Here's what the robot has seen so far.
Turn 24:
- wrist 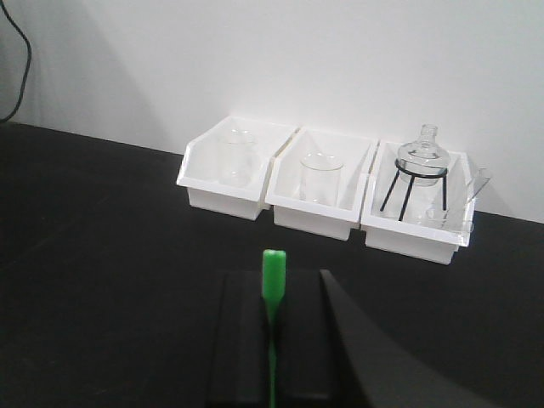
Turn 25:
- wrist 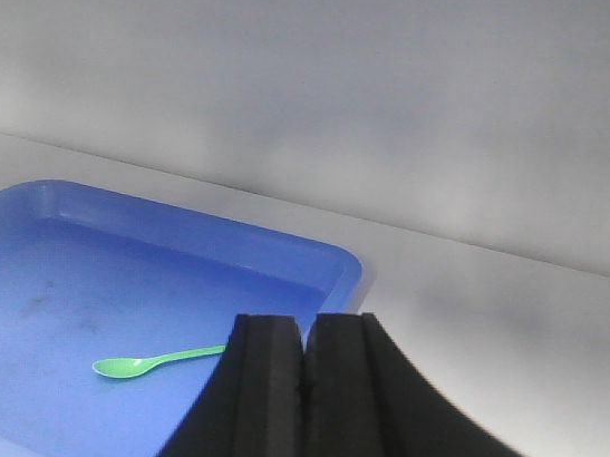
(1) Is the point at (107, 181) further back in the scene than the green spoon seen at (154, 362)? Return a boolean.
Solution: True
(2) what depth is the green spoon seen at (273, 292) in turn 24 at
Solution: Depth: 10 cm.
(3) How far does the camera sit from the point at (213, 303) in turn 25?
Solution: The camera is 41 cm from the point at (213, 303) in turn 25.
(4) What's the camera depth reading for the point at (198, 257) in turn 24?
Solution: About 64 cm from the camera.
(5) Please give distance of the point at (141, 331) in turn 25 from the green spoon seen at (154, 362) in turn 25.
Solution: Estimated: 4 cm.
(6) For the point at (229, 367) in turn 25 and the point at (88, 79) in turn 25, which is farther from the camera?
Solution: The point at (88, 79) in turn 25 sits farther back.
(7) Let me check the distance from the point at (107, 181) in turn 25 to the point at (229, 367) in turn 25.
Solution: 56 cm
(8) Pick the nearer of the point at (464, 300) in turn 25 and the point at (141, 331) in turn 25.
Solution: That would be the point at (141, 331) in turn 25.
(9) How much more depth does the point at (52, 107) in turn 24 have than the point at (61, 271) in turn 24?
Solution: Depth difference is 45 cm.
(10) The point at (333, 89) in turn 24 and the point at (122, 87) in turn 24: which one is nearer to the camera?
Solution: That's the point at (333, 89) in turn 24.
